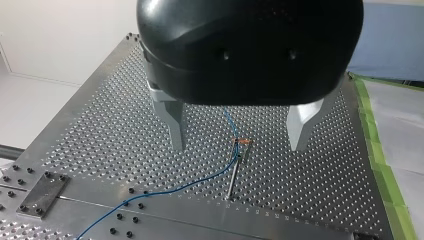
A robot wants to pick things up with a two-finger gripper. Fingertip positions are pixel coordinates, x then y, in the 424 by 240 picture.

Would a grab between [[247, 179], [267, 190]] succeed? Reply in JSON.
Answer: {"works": false, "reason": "misses"}

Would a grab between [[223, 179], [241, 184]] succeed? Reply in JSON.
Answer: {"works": true}

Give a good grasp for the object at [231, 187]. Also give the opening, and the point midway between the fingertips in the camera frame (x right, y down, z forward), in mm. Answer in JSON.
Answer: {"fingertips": [[225, 179], [239, 183]], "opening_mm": 29, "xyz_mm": [35, 105, 615]}

